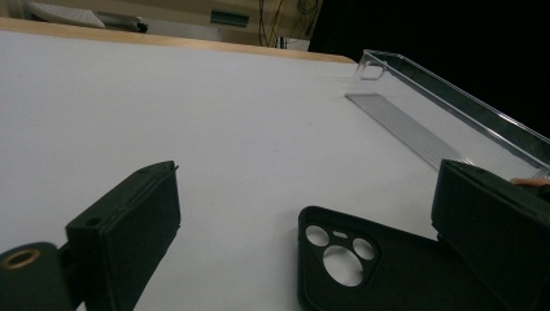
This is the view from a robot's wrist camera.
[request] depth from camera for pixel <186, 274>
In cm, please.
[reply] Around 15.9 centimetres.
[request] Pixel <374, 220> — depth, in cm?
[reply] Around 23.9 centimetres.
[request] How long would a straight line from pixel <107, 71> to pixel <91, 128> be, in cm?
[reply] Around 10.2 centimetres.
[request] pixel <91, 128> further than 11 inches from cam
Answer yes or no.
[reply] No.
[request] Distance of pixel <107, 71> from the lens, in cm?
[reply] Around 29.5 centimetres.
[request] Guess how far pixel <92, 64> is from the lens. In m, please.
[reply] Around 0.299 metres.
